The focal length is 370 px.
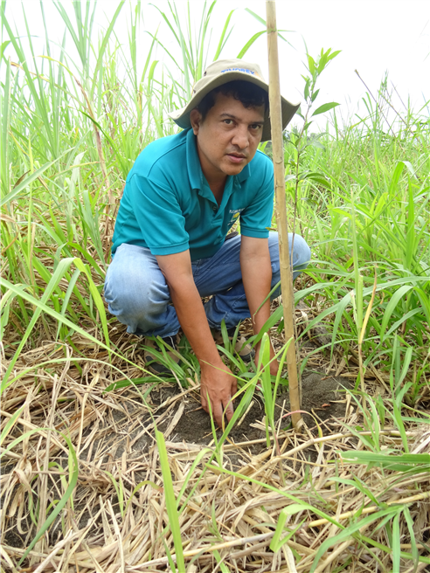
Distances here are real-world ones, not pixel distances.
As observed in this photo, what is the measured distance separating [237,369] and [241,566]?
0.67 m

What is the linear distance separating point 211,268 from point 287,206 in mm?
724

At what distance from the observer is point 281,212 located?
78 centimetres

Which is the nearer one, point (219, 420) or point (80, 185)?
point (219, 420)

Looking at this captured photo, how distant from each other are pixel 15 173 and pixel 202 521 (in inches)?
69.2

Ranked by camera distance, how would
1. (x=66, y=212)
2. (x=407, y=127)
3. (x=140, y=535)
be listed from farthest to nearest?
(x=407, y=127) → (x=66, y=212) → (x=140, y=535)

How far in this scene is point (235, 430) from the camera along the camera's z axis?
1.16m

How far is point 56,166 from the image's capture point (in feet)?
5.62

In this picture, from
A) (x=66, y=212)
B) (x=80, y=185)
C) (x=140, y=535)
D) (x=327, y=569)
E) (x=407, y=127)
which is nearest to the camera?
(x=327, y=569)

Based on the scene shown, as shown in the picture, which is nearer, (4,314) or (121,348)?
(4,314)

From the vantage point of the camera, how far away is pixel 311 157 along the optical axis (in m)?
2.61

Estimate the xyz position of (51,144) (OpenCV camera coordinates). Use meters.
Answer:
(-0.63, -0.55, 1.43)

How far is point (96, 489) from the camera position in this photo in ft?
3.30

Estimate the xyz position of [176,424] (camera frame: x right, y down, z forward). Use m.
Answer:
(-0.12, 0.45, 1.20)

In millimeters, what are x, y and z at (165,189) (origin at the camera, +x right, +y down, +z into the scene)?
(-170, -336, 1278)

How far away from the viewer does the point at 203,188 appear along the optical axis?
1.35 m

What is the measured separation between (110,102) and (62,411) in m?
1.65

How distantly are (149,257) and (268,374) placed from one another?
82cm

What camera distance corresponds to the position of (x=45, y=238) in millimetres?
1690

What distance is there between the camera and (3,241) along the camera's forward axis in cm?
138

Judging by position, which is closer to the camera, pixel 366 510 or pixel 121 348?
pixel 366 510

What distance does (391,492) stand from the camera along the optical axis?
0.76 metres

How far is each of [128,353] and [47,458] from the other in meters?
0.59
